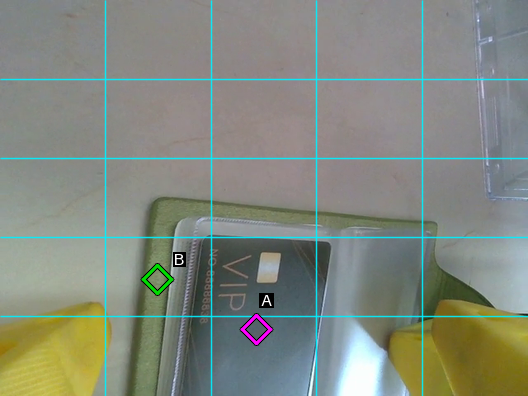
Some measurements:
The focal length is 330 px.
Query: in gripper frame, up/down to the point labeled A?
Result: down 2.6 centimeters
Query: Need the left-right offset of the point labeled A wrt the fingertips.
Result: left 0.5 centimeters
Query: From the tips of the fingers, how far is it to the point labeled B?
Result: 4.2 centimeters
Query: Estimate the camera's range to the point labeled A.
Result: 12.2 centimeters
